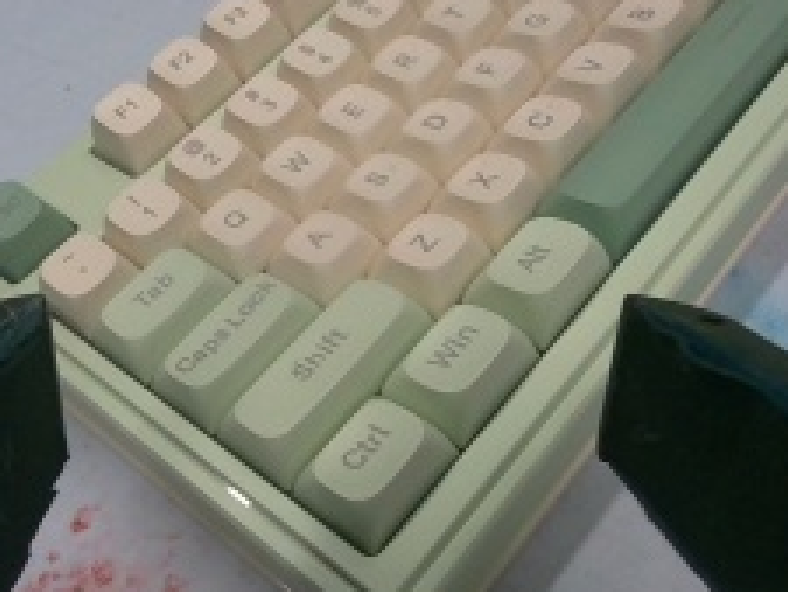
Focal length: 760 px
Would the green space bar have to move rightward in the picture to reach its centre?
no
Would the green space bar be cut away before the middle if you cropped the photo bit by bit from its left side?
no
